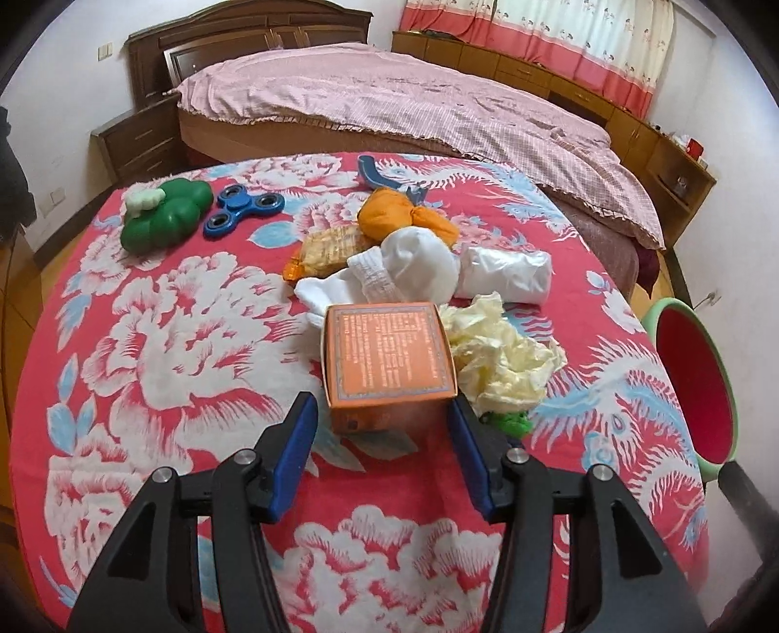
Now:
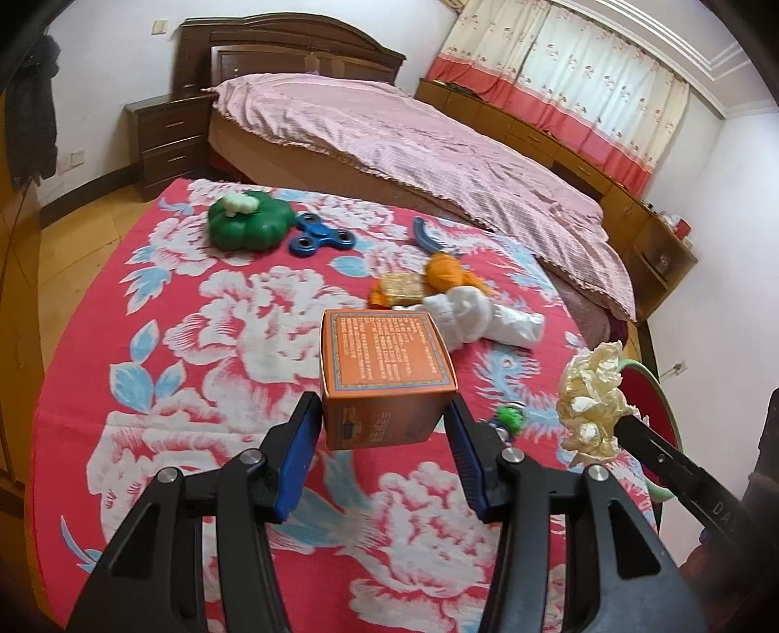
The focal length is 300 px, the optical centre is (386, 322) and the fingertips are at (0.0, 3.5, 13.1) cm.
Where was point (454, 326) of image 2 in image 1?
[395, 292]
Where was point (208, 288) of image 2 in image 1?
[119, 304]
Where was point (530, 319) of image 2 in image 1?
[528, 261]
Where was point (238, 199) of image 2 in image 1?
[140, 196]
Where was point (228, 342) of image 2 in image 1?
[130, 364]
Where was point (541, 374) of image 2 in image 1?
[555, 338]
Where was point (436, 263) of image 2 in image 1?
[369, 203]
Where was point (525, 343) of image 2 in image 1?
[525, 296]
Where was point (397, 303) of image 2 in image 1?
[318, 273]
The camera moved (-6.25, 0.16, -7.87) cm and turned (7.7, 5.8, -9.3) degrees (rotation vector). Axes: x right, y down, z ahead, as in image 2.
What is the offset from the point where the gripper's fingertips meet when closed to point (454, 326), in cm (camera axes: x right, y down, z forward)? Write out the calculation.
In image 1: (395, 292)
Lens distortion: small
Without the rotation = (395, 292) rotated by (-7.7, -5.8, 9.3) degrees = (366, 332)
Shift in x = 366 - 454 = -88 px
Pixels from centre = 366 - 386 = -20 px
Depth = (focal length * move right - pixels from centre * move ahead) / shift = (300 * (-6.25) - (-20) * (-7.87)) / (-88) = (-1875 - 157.4) / (-88) = -2032.4 / (-88) = 23.1 cm
Right of the camera = (x - centre x) * depth / focal length = (454 - 386) * 23.1 / 300 = 5.2 cm
Down from the camera = (y - centre y) * depth / focal length = (326 - 322) * 23.1 / 300 = 0.3 cm
Offset = (right, down, depth) - fingertips = (5.2, 0.3, 23.1) - (0.0, 3.5, 13.1) = (5.2, -3.2, 10.0) cm
Between the fingers? no
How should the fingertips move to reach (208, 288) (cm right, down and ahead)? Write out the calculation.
In image 1: (119, 304)
Lens distortion: too large to triangulate
Depth by eye ≈ 21.8 cm
Right of the camera ≈ -14.8 cm
Down from the camera ≈ -2.8 cm
Offset = (right, down, depth) - fingertips = (-14.8, -2.8, 21.8) - (0.0, 3.5, 13.1) = (-14.8, -6.3, 8.7) cm
Between the fingers? no
